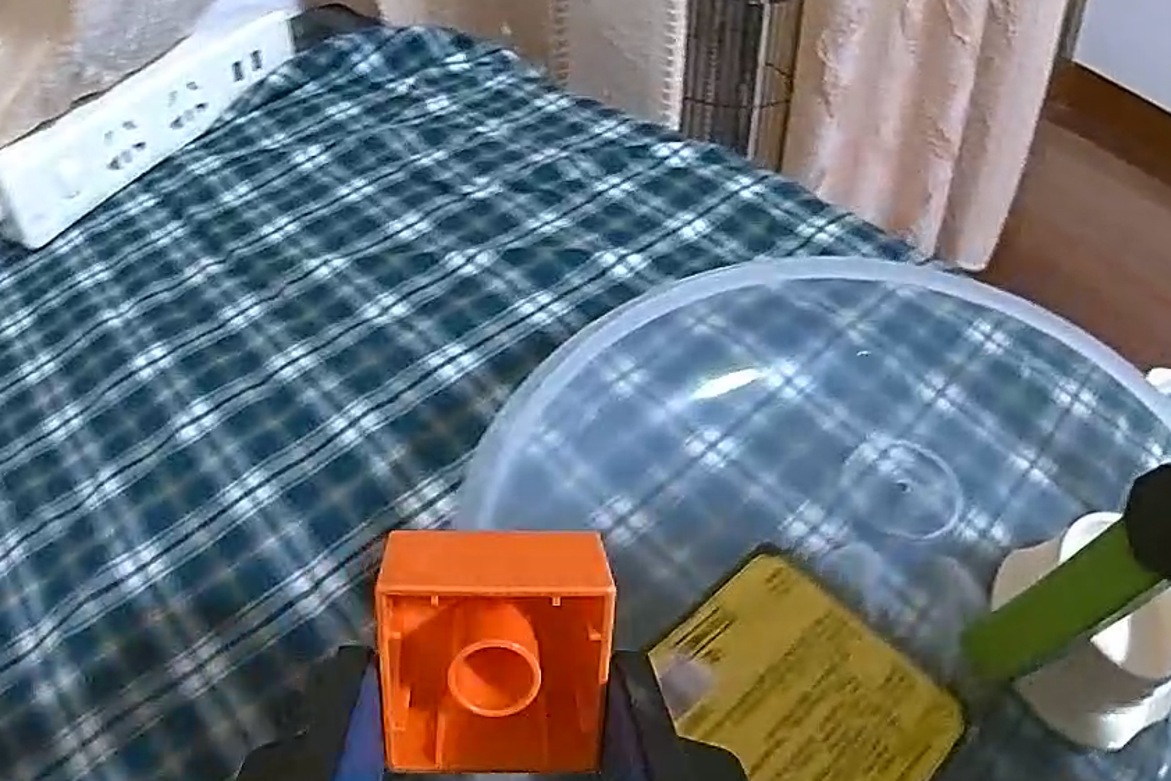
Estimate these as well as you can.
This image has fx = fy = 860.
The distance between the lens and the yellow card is 16 cm.
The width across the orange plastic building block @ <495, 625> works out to 3 cm.
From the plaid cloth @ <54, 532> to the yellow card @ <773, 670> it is 21 cm.
